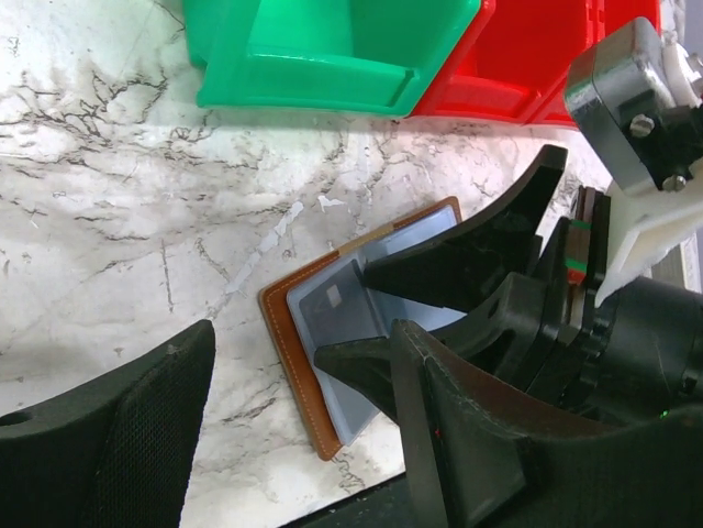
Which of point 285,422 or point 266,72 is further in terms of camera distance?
point 285,422

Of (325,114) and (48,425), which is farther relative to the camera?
(325,114)

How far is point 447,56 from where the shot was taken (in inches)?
9.29

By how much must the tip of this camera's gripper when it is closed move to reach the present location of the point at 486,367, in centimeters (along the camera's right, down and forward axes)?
(6.2, 1.6, 1.9)

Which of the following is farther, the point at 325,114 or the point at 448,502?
the point at 325,114

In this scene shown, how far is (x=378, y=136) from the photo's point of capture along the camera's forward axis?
0.291m

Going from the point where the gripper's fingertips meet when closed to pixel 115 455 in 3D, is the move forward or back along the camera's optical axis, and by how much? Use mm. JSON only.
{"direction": "back", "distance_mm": 73}

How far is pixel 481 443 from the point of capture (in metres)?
0.069

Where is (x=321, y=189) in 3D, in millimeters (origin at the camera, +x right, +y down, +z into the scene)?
(-17, -41, 263)

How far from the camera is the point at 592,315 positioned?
156 millimetres

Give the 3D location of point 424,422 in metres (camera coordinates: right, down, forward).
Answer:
(0.016, 0.035, 0.105)

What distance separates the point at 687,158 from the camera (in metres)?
0.134

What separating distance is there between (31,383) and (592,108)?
213 millimetres

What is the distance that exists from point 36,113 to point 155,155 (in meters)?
0.046

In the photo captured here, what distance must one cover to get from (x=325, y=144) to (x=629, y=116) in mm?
161

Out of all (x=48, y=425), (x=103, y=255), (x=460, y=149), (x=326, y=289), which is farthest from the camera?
(x=460, y=149)

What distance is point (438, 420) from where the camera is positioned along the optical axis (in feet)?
0.303

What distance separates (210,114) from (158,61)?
31mm

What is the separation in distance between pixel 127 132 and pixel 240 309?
0.094 m

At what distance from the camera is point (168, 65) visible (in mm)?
205

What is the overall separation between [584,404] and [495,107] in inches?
7.59

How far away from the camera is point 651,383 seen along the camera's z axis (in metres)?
0.175

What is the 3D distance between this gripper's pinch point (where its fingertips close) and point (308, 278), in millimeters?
104

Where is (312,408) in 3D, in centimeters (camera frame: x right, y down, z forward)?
(-2.1, 7.8, 25.5)

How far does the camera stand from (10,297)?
0.552 feet

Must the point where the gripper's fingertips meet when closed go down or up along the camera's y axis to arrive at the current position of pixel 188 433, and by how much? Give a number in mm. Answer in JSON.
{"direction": "down", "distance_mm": 23}

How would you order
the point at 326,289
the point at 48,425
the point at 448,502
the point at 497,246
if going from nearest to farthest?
the point at 48,425 < the point at 448,502 < the point at 497,246 < the point at 326,289
